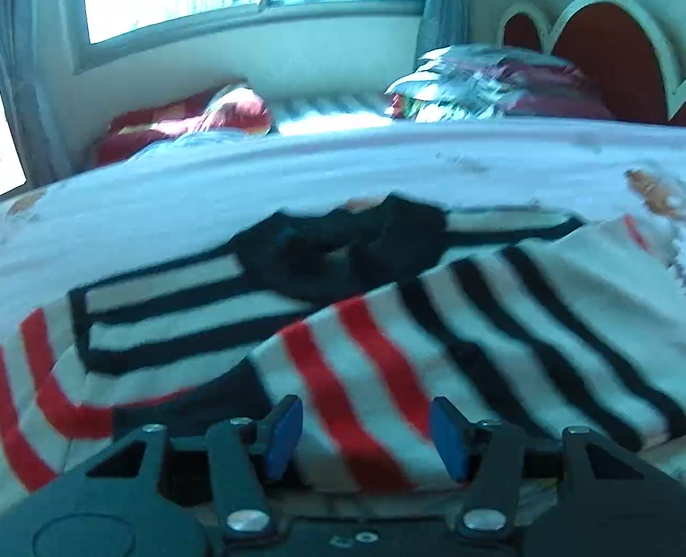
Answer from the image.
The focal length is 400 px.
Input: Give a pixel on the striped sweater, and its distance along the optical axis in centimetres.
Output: (512, 323), 21.4 cm
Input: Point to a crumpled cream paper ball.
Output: I can't spot any crumpled cream paper ball.
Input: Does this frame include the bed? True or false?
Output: True
